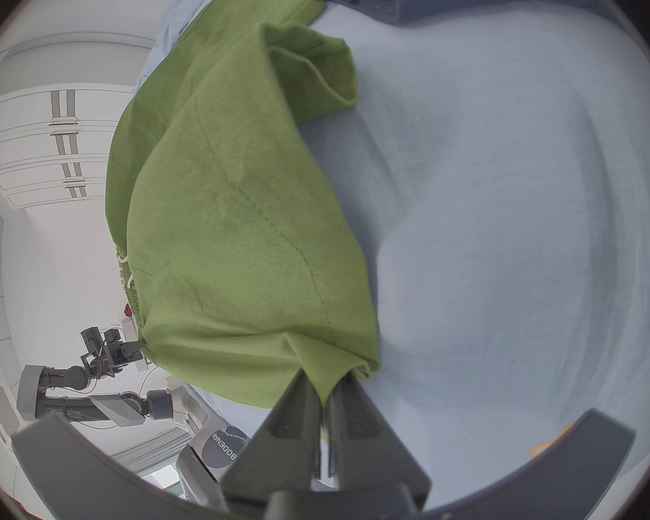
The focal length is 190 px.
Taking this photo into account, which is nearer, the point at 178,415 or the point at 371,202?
the point at 371,202

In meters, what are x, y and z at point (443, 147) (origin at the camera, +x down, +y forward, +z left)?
(-0.035, 0.051, -0.037)

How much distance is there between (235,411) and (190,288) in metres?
0.153

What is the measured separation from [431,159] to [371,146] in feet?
0.069

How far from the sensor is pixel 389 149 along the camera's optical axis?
2.31 inches

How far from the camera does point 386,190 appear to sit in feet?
0.210

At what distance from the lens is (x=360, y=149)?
0.211ft

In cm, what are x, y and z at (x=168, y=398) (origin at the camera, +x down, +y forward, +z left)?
(35.6, 34.0, 40.0)

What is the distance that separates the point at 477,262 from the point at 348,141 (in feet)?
0.202

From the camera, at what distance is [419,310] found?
6.7 cm

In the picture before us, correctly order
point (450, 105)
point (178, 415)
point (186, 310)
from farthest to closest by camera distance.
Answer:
point (178, 415) > point (186, 310) > point (450, 105)

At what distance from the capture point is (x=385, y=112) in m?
0.057

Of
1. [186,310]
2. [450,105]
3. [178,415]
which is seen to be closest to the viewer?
[450,105]

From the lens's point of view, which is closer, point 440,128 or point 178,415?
point 440,128

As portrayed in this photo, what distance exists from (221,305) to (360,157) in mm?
117

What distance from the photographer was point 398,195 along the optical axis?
0.205 feet

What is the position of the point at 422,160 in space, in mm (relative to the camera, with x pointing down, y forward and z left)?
(-32, 55, -32)

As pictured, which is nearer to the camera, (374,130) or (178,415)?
(374,130)

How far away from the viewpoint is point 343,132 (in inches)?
2.61

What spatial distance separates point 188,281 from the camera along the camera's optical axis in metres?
0.129

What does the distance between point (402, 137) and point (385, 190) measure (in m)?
0.019

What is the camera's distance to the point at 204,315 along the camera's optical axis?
0.127 meters

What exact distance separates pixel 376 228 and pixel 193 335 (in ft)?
0.571
